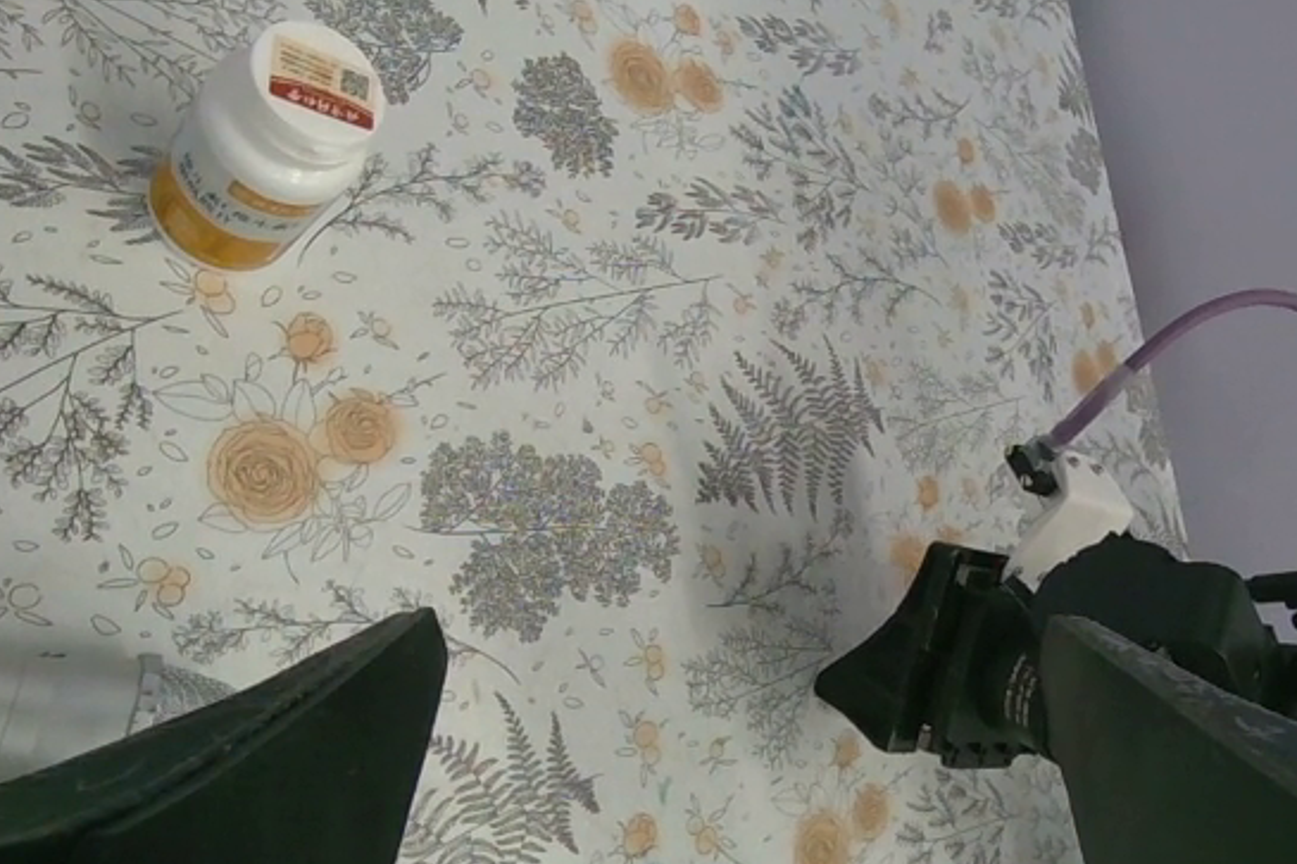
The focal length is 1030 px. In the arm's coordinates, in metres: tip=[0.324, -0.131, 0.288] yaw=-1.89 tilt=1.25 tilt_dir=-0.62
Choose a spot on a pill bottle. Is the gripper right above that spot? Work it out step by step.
Pill bottle: at (267, 151)
Going straight down, the gripper lands at: (207, 712)
Offset right in the image ≈ -0.029 m, after correcting for the viewing angle (in raw pixels, the point is right of the landing spot)
Offset up in the image ≈ 0.159 m
Image right, in the arm's axes = (cos(yaw), sin(yaw)) = (cos(-1.89), sin(-1.89)) = (-0.314, -0.949)
Image up, in the arm's axes = (-sin(yaw), cos(yaw)) = (0.949, -0.314)
Move = offset right × image right + offset up × image up = -0.029 × (-0.314, -0.949) + 0.159 × (0.949, -0.314) = (0.160, -0.022) m
Target = tip + move = (0.324, -0.131) + (0.160, -0.022) = (0.484, -0.153) m
Distance to move = √(0.160² + (-0.022)²) = 0.162 m
Lined up (within 0.02 m)? 0.162 ≥ 0.02, so no
